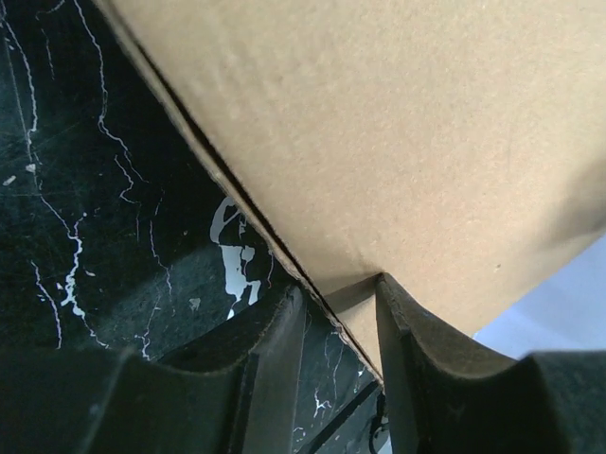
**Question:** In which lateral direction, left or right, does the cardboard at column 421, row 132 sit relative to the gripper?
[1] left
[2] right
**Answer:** 2

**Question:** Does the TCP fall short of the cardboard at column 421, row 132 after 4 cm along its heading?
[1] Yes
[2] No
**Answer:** 2

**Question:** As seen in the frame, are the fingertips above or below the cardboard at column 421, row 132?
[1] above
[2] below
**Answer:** 2

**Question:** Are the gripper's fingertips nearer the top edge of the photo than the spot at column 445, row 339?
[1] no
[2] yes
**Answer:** 2

